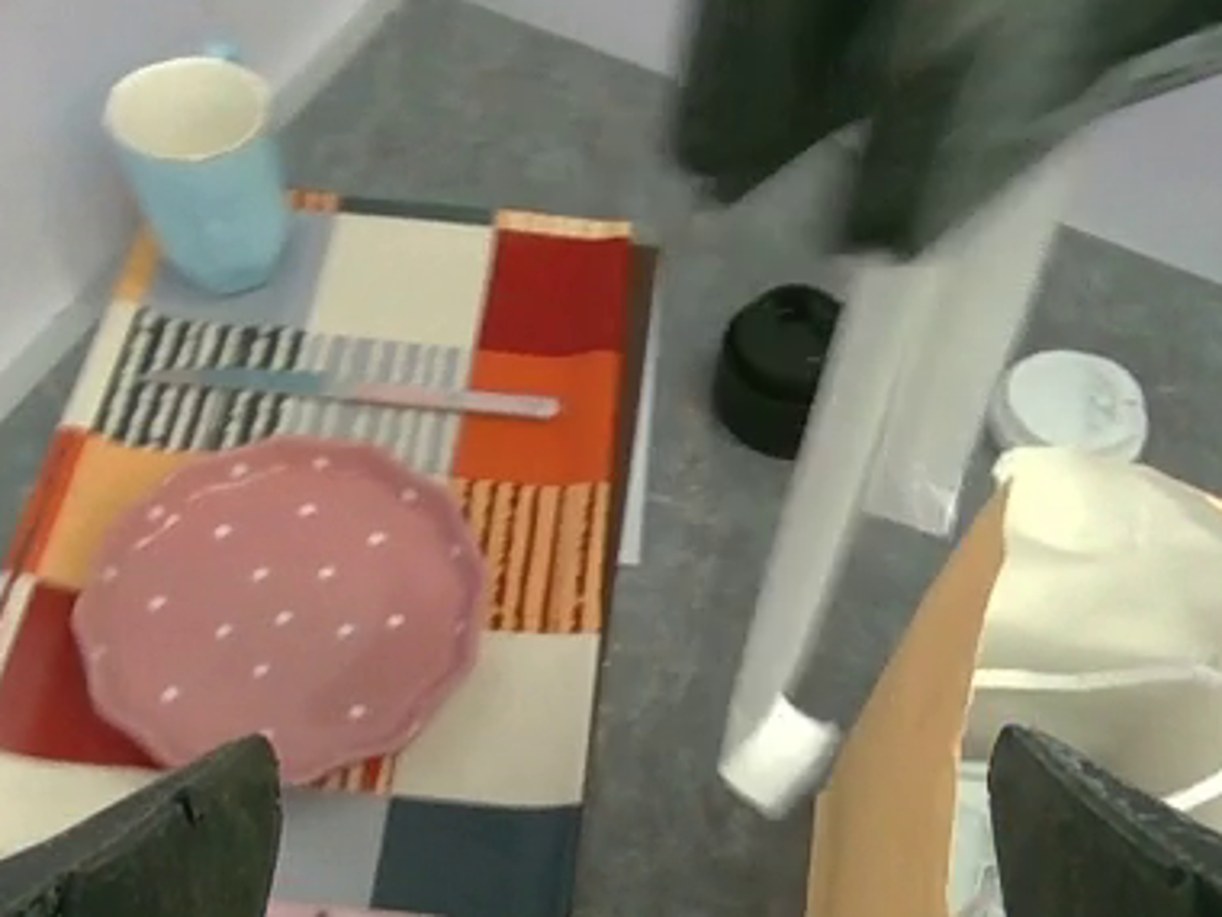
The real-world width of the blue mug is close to 79 mm.
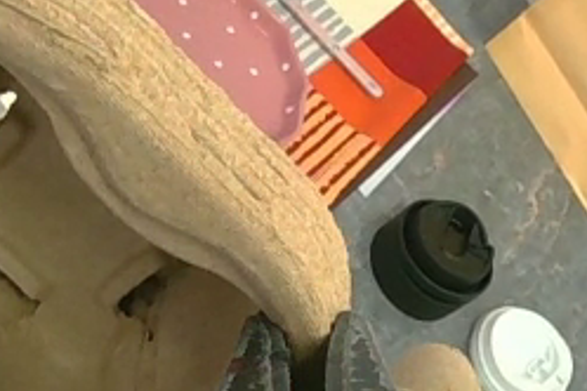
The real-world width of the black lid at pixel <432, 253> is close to 94 mm.
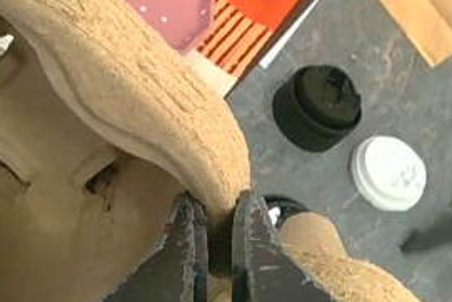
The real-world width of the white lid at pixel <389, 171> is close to 89 mm.
